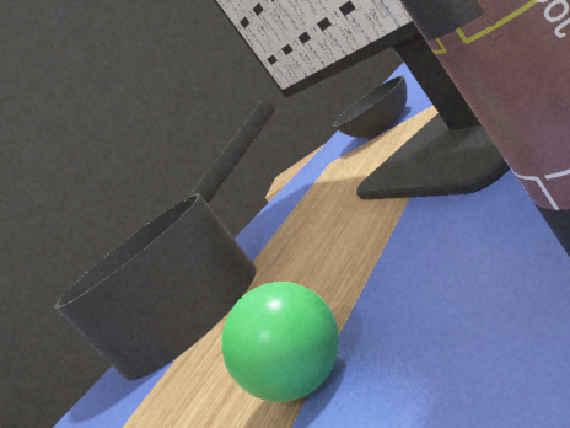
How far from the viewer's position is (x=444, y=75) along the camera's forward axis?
547 mm

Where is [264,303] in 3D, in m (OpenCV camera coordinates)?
(-0.010, 0.048, 0.360)

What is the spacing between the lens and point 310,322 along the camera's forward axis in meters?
0.356

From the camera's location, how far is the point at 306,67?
2.358ft

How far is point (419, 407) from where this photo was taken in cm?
29.9

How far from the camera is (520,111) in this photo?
0.252 metres

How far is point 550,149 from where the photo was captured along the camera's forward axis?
255mm

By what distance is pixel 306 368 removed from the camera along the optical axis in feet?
1.157

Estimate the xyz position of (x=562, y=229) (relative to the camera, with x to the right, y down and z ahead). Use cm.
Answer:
(12.5, 0.7, 28.3)

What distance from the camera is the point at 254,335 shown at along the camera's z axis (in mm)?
352
